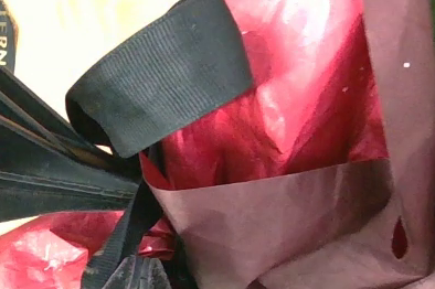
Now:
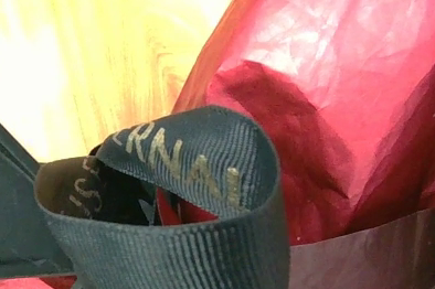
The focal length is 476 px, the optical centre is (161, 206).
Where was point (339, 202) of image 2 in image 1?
[277, 157]
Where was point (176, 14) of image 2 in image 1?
hidden
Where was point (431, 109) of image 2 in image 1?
[340, 86]
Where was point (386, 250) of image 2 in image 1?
[311, 193]
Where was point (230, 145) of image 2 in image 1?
[183, 108]
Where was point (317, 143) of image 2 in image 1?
[258, 113]
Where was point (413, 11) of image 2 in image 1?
[320, 13]
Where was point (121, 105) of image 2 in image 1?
hidden
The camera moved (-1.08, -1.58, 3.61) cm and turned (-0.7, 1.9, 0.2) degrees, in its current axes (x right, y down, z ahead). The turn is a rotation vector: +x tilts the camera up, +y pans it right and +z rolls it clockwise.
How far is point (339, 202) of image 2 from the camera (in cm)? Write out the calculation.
Match in image 1: (277, 157)
Lens distortion: small
Without the rotation = (277, 157) rotated by (0.7, -1.9, -0.2) degrees = (260, 151)
Parallax in x = 260 - 339 = -79 px
Pixels from centre = 260 - 161 = 99 px
Depth = (focal length * move right - pixels from centre * move ahead) / parallax = (476 * (-1.08) - 99 * 3.61) / (-79) = (-514.08 - 357.39) / (-79) = -871.47 / (-79) = 11.0 cm
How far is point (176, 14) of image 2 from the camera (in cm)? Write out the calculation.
Match in image 1: hidden, so can't triangulate
Depth by eye: about 20.7 cm
